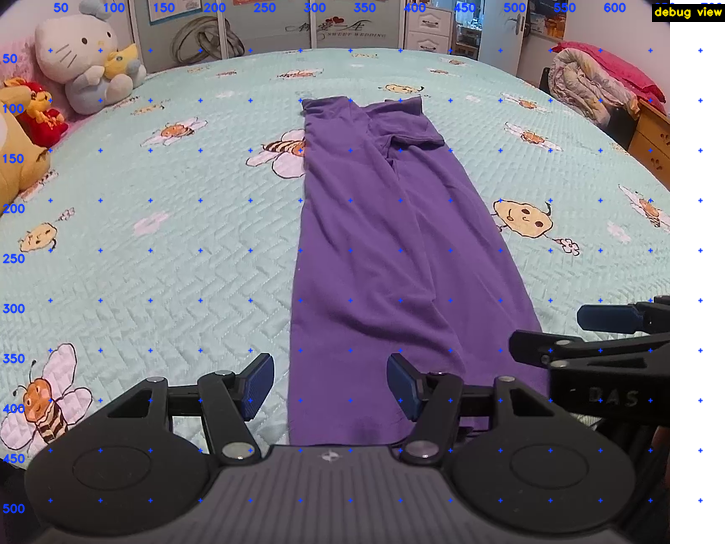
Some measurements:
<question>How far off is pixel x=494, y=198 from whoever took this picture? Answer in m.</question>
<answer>Seen from the camera, pixel x=494, y=198 lies at a depth of 0.36m.</answer>
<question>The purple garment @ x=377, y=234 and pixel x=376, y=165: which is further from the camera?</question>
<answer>Of the purple garment @ x=377, y=234 and pixel x=376, y=165, the camera is farther from pixel x=376, y=165.</answer>
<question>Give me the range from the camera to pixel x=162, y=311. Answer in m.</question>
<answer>Along the camera's viewing axis, pixel x=162, y=311 is 0.25m out.</answer>
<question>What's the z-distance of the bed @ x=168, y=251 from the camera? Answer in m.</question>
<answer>In camera coordinates, the bed @ x=168, y=251 has a depth of 0.30m.</answer>
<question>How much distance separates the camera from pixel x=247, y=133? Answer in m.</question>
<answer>The camera sees pixel x=247, y=133 at a depth of 0.50m.</answer>
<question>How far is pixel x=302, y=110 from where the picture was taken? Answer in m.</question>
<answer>From where the picture was taken, pixel x=302, y=110 is about 0.57m away.</answer>
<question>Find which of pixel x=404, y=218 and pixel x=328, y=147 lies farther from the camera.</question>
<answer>Comparing how far pixel x=404, y=218 and pixel x=328, y=147 are from the camera, the farther is pixel x=328, y=147.</answer>
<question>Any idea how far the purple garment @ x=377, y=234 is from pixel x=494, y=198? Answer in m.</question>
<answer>Measured in 3D, the distance from the purple garment @ x=377, y=234 to pixel x=494, y=198 is 0.19m.</answer>
